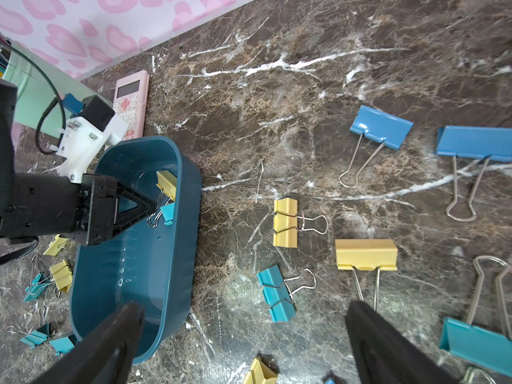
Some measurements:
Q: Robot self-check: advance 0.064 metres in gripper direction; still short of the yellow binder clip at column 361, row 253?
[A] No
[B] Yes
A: [B] Yes
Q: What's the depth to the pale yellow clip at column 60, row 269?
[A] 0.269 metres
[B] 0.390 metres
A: [B] 0.390 metres
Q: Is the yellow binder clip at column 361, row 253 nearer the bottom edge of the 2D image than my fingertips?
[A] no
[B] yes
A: [A] no
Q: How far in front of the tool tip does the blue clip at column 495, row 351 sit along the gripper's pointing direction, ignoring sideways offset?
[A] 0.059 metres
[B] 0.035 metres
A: [B] 0.035 metres
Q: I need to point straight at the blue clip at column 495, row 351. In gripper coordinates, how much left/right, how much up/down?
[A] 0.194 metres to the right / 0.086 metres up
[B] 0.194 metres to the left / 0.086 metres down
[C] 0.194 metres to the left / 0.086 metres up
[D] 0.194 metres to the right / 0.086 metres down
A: [D] 0.194 metres to the right / 0.086 metres down
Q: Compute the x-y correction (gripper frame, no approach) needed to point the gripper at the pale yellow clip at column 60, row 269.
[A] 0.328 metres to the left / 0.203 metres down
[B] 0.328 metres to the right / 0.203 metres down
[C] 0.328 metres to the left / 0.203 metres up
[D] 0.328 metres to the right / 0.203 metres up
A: [A] 0.328 metres to the left / 0.203 metres down
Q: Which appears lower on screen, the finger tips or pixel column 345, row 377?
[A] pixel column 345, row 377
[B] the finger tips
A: [A] pixel column 345, row 377
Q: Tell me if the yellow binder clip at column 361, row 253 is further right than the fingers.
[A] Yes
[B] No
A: [A] Yes
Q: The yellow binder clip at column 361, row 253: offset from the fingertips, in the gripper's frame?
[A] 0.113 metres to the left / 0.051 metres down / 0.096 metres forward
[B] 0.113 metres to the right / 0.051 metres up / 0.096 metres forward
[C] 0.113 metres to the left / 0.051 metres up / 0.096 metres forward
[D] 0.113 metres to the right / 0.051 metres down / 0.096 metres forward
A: [D] 0.113 metres to the right / 0.051 metres down / 0.096 metres forward
